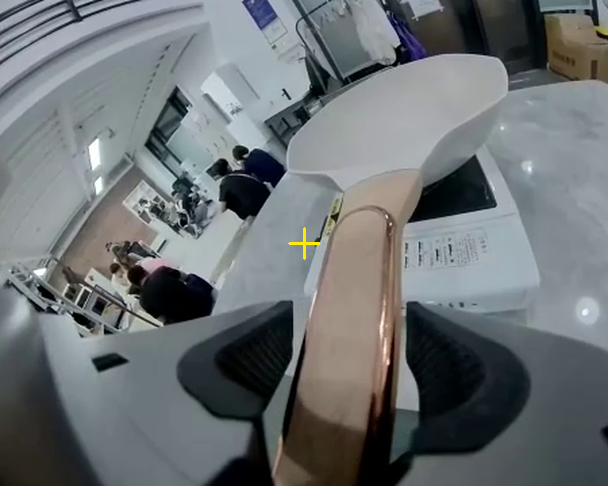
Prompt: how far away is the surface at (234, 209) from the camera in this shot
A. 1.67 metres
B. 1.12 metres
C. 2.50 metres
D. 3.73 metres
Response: C

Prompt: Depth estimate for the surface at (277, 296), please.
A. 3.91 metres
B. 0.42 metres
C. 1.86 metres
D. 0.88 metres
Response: B

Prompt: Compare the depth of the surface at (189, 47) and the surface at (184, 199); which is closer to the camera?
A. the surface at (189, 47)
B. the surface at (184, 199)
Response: A

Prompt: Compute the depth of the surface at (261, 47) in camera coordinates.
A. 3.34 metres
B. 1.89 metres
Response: B

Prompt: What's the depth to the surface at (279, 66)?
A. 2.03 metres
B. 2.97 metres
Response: A

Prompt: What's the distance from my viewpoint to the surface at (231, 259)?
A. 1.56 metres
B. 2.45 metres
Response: B

